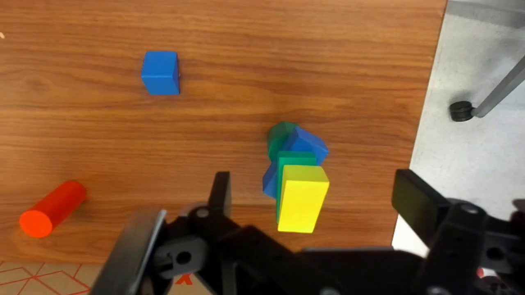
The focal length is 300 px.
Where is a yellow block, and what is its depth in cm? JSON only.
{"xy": [305, 179], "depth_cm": 21.8}
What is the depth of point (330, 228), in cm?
36.6
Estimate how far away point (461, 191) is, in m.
1.238
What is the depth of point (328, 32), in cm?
28.5
